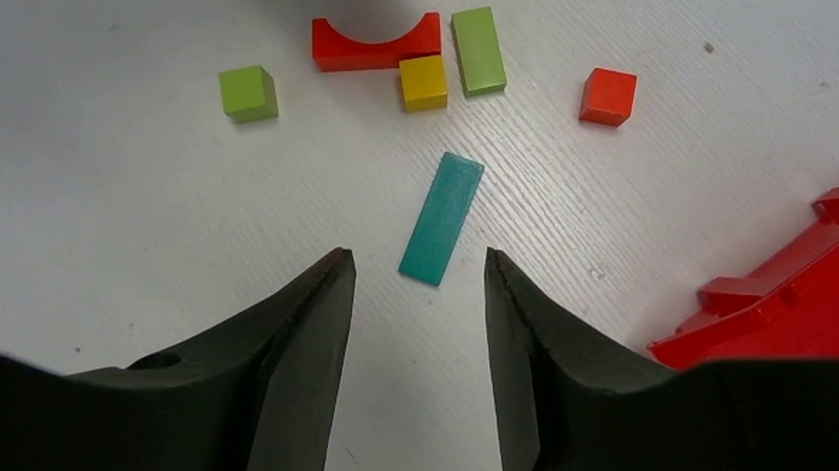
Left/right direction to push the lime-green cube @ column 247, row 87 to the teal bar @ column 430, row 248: right.
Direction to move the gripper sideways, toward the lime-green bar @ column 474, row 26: right.
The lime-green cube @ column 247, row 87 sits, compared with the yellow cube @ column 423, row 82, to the left in the photo.
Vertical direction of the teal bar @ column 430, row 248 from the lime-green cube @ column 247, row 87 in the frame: down
